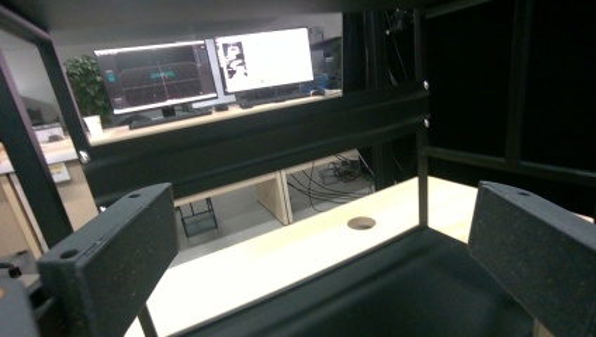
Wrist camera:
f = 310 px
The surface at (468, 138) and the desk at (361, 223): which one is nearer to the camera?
desk at (361, 223)
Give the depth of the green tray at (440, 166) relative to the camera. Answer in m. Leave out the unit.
Not in frame.
